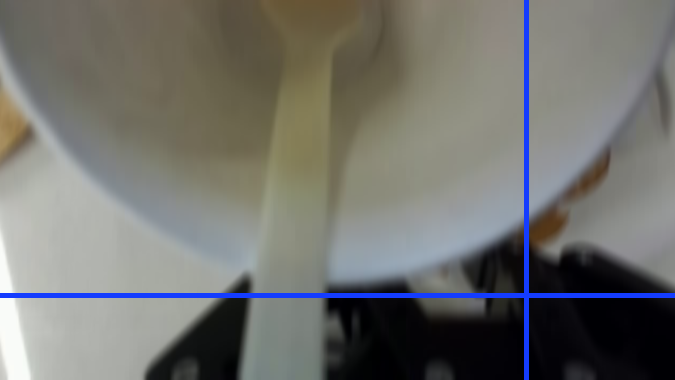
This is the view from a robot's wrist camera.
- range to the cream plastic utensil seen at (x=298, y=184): 2.6 inches
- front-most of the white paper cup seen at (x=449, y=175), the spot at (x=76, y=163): The spot at (x=76, y=163)
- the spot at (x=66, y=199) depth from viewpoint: 6.3 inches
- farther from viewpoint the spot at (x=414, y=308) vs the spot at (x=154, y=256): The spot at (x=154, y=256)
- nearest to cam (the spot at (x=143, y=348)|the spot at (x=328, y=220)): The spot at (x=328, y=220)
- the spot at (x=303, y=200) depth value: 2.6 inches
